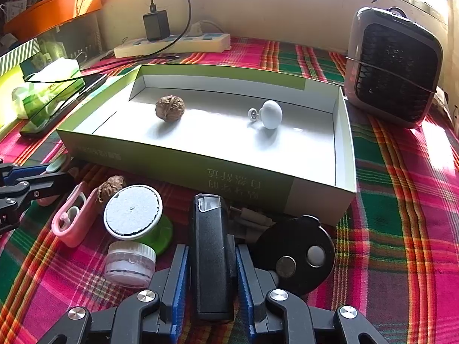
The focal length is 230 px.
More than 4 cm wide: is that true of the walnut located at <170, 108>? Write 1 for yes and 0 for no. 0
